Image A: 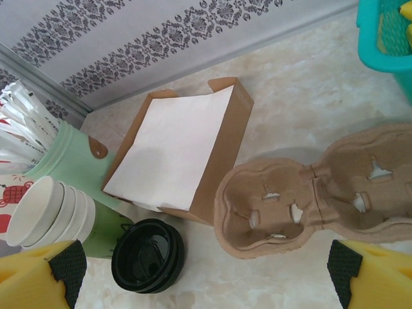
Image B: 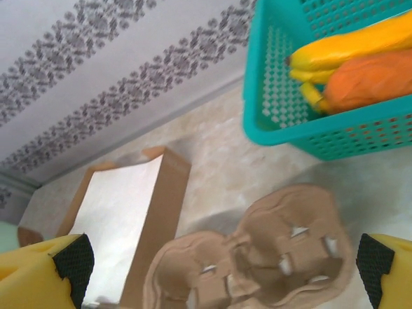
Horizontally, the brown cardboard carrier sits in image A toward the right.
